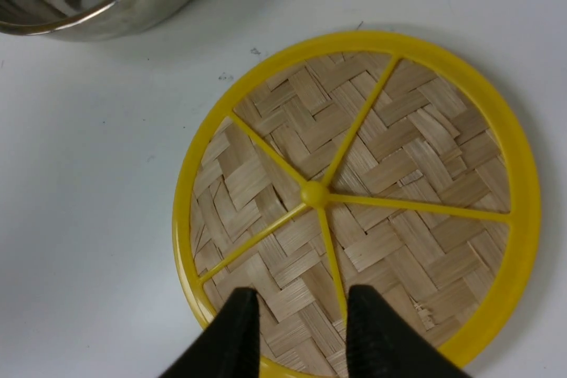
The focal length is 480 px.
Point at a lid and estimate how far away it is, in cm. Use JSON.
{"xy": [401, 173], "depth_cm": 26.7}
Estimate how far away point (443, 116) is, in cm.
27.2
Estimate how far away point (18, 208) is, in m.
0.401
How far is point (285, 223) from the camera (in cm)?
28.5
